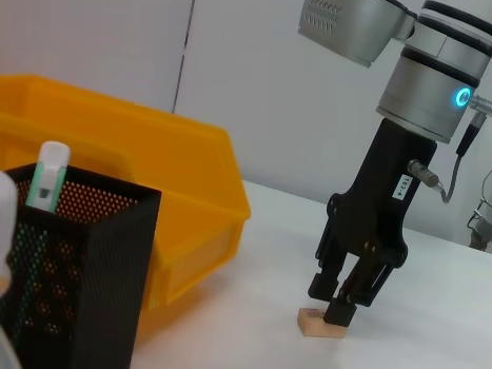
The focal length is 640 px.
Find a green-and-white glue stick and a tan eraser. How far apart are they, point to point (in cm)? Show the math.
Green-and-white glue stick: pixel (45, 178), depth ~ 34.7 cm
Tan eraser: pixel (316, 323), depth ~ 46.2 cm
Gap in the image plane ~ 17.8 cm
Depth gap = 46.2 - 34.7 = 11.5 cm
Total distance = sqrt(gap in the image plane**2 + depth gap**2) = sqrt(17.8**2 + 11.5**2) = 21.2 cm
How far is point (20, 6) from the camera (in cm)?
80.4
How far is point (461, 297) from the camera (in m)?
0.602
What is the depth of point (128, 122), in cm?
51.4
